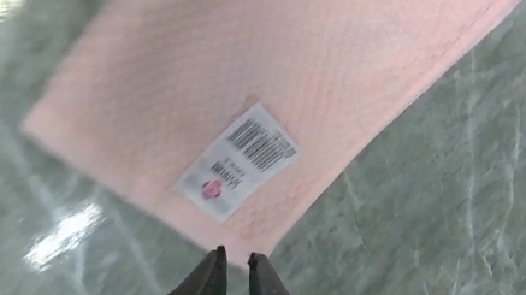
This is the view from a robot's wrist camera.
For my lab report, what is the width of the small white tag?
Approx. 29 millimetres
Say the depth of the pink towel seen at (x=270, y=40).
Approx. 187 millimetres
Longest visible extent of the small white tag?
Approx. 50 millimetres
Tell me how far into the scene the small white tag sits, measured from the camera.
Approx. 206 millimetres
